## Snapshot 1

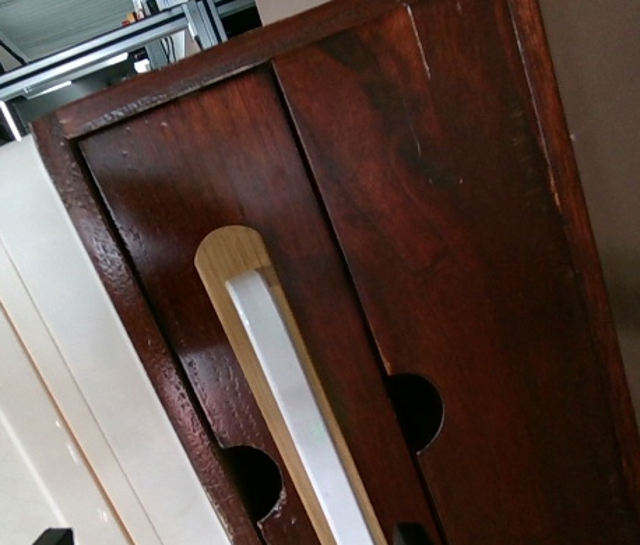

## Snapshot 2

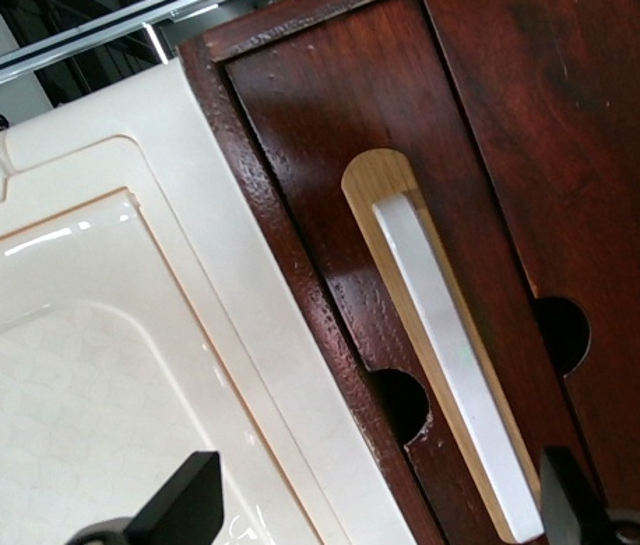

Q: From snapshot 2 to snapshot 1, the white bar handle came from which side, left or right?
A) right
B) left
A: A) right
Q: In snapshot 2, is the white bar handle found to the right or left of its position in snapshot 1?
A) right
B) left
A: A) right
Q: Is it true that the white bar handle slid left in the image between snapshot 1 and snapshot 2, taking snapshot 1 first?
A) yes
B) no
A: B) no
